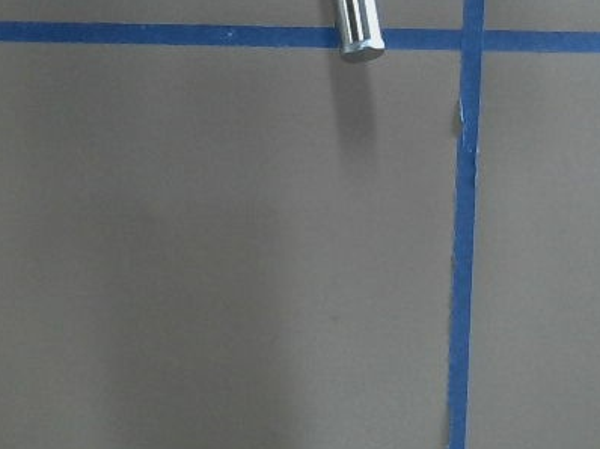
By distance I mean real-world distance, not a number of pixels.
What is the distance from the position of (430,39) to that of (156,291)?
0.185 metres

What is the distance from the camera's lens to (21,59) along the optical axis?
1.153ft

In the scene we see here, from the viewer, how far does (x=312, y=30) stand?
0.340 m

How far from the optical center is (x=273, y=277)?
1.147ft

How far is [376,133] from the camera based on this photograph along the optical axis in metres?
0.341

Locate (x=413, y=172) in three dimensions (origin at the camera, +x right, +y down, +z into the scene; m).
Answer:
(0.056, -0.026, 0.341)

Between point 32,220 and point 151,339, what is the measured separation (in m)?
0.085

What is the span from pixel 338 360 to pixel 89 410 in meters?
0.129

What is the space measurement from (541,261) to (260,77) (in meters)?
0.166

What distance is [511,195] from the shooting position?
0.338 metres

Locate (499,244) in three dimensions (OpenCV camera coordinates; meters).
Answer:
(0.099, 0.010, 0.340)

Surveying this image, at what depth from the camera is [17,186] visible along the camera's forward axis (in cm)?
35.6

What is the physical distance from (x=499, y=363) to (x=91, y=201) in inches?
8.64

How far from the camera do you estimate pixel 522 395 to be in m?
0.344

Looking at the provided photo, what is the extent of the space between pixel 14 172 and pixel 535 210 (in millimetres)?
260

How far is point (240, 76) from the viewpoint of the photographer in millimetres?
344

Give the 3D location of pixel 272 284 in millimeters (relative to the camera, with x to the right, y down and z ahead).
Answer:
(-14, 30, 350)

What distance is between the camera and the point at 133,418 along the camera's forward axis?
14.17 inches
